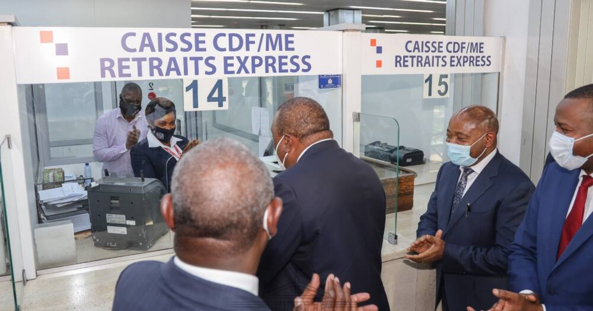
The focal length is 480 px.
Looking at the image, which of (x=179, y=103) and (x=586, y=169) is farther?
(x=179, y=103)

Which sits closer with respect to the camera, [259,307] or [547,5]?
[259,307]

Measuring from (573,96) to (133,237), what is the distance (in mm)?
1882

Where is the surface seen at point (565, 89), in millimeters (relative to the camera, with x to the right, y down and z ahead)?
(1714, -420, 3049)

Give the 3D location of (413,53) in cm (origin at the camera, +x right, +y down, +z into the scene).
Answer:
(68, -59, 277)

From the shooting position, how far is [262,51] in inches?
92.4

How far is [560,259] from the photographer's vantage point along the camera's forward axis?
1450 millimetres

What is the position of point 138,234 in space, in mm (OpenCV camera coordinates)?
(-739, 369, 2236)

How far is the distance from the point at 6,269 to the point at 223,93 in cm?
120

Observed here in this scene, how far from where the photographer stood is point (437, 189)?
2.14 metres

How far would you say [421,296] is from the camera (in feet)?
7.73

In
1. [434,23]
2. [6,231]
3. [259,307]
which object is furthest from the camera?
[434,23]

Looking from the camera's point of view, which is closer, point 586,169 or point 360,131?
point 586,169

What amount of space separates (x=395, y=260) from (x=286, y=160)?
33.8 inches

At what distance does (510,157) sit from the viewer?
3502 millimetres

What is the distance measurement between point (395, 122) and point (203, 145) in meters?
1.60

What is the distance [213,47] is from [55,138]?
305 centimetres

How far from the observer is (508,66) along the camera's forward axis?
10.9 ft

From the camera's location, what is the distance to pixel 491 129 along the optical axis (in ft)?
6.55

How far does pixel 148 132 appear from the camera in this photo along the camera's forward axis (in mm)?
2732

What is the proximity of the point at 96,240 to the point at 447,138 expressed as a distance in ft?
5.53

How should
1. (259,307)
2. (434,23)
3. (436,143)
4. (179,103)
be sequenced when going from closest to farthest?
1. (259,307)
2. (179,103)
3. (436,143)
4. (434,23)

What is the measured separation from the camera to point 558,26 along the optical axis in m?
3.03
